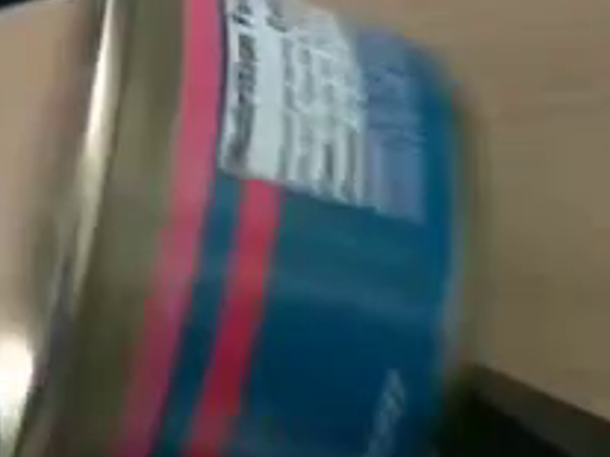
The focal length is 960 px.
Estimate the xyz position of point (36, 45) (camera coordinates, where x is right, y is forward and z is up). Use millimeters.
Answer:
(-58, 201, 40)

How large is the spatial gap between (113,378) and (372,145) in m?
0.035

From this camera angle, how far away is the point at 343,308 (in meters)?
0.094

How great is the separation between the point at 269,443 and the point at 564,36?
0.287ft

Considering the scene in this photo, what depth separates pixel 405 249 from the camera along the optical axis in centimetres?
9.8

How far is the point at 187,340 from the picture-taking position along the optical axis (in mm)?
88

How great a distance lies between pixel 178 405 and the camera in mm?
89

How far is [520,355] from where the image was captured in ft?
0.509

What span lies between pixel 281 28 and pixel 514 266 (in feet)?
0.228

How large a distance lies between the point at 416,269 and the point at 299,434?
0.066 ft

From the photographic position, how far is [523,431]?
90 mm

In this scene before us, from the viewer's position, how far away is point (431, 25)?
0.162 metres

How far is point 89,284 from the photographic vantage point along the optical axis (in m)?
0.084

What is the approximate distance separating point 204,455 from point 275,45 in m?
0.042

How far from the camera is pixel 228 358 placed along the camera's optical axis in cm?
8.9

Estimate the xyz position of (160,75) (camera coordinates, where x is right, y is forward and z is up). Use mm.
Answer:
(-14, 89, 14)

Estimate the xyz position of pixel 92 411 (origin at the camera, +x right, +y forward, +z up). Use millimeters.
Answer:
(-20, 87, -17)
